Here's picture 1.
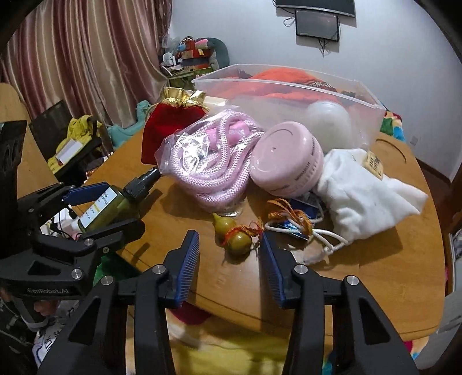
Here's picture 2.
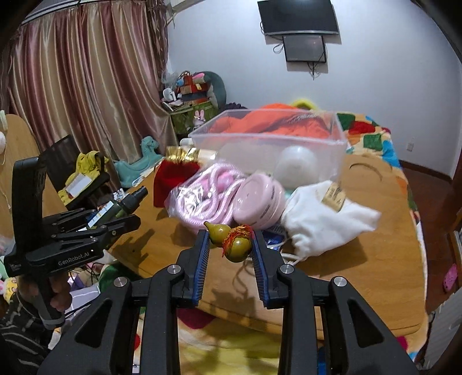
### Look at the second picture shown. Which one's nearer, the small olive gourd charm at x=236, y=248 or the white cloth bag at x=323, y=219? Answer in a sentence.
Pretty sure it's the small olive gourd charm.

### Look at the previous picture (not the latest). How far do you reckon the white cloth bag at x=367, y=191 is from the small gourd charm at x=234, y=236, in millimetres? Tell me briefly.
Somewhere around 101 mm.

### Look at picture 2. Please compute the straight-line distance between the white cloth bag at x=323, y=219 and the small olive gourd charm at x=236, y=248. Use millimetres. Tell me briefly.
94 mm or so.

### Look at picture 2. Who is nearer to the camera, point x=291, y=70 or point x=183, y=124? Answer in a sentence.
The closer one is point x=291, y=70.

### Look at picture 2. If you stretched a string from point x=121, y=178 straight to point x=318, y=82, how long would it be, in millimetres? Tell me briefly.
Approximately 2200 mm.

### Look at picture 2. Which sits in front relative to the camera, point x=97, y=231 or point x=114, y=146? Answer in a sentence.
Point x=97, y=231 is closer.

